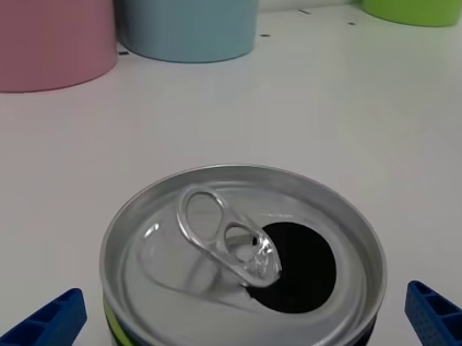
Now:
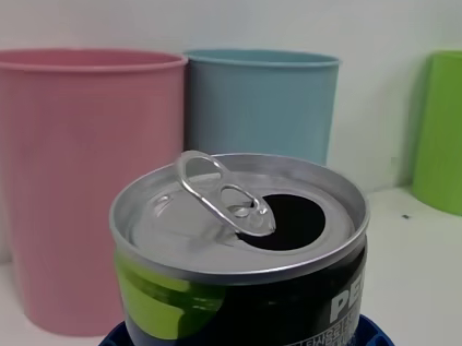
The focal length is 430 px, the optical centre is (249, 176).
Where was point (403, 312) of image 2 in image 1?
[334, 82]
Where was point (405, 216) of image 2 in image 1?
[352, 23]
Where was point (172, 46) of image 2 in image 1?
out of view
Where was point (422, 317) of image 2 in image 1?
[351, 84]
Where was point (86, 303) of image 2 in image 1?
[10, 55]
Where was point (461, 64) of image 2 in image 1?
out of view
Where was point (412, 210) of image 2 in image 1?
[359, 19]
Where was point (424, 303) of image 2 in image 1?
[355, 77]
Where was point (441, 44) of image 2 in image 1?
out of view
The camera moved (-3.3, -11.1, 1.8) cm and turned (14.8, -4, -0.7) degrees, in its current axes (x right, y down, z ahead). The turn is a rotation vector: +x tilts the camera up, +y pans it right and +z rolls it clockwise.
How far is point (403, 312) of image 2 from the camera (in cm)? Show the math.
Same point in image 1: (334, 82)
Lens distortion: small
Without the rotation = (334, 82) rotated by (-14.8, 4, 0.7) degrees = (364, 195)
Parallax in y = 195 - 312 = -117 px
Pixels from centre = 195 - 176 = 19 px
Depth = (focal length * move down - pixels from centre * move ahead) / parallax = (430 * (-11.1) - 19 * 1.8) / (-117) = (-4773 - 34.2) / (-117) = -4807.2 / (-117) = 41.1 cm
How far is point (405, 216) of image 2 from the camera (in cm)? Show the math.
Same point in image 1: (352, 23)
Lens distortion: small
Without the rotation = (352, 23) rotated by (-14.8, 4, 0.7) degrees = (379, 140)
Parallax in y = 140 - 216 = -76 px
Pixels from centre = 140 - 176 = -36 px
Depth = (focal length * move down - pixels from centre * move ahead) / parallax = (430 * (-11.1) - (-36) * 1.8) / (-76) = (-4773 - (-64.8)) / (-76) = -4708.2 / (-76) = 61.9 cm
